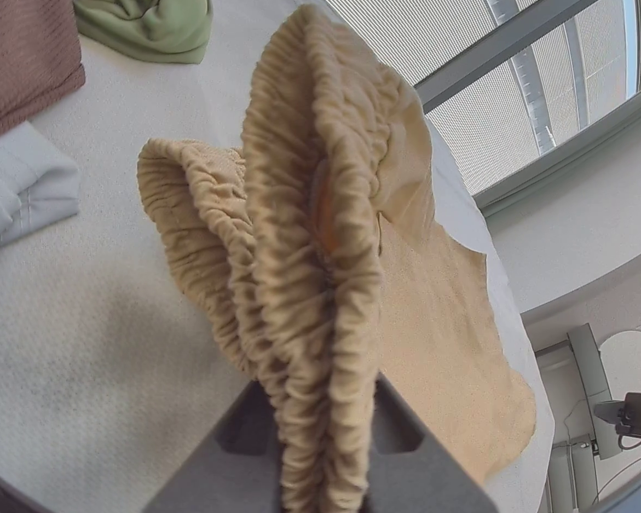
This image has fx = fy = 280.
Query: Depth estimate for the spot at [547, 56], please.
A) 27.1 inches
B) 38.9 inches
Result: B)
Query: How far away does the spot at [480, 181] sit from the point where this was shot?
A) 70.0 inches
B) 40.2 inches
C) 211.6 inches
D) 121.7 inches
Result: A)
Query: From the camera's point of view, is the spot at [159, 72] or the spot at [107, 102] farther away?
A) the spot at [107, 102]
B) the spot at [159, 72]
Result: B)
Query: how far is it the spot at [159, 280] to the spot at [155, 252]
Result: 0.4 inches
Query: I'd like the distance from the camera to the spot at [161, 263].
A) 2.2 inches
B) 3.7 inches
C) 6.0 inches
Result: B)
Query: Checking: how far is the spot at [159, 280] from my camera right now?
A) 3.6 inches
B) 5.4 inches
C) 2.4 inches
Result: A)
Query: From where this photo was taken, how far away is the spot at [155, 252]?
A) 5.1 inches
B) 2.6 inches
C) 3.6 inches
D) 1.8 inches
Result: C)
